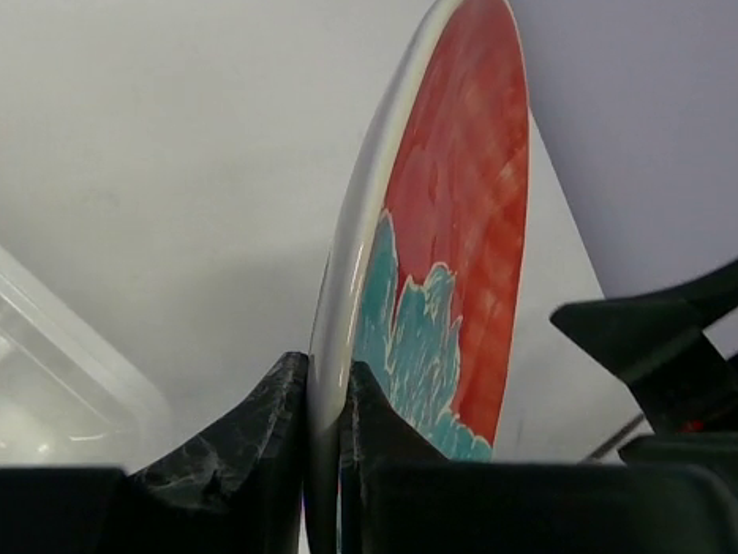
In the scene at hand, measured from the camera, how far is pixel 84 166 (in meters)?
0.442

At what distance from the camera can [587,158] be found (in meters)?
0.802

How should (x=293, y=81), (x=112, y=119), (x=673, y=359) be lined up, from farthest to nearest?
1. (x=293, y=81)
2. (x=112, y=119)
3. (x=673, y=359)

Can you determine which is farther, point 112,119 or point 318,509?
point 112,119

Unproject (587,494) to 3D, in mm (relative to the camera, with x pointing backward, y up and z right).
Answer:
(-33, -12, 12)

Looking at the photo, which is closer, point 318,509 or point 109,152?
point 318,509

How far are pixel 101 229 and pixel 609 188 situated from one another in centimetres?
60.9

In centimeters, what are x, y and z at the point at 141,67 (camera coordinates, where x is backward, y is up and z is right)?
(-49.0, 16.6, -18.0)

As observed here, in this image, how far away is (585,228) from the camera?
827 mm

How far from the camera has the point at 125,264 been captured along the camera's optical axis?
1.447 feet

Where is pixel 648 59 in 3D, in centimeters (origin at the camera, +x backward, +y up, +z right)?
(-72.0, 24.8, 31.8)

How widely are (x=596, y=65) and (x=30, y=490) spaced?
0.832 meters

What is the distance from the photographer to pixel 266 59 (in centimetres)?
56.7

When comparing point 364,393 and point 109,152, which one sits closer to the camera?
point 364,393

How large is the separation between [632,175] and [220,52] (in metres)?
0.507

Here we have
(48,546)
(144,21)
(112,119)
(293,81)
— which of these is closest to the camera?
(48,546)

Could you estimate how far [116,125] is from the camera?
0.464m

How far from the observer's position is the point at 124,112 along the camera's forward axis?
47.0 centimetres

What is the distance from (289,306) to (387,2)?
14.99 inches

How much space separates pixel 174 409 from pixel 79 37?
28.9cm

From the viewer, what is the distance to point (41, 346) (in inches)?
11.03

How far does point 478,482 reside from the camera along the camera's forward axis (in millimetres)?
34

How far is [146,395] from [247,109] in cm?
32.3
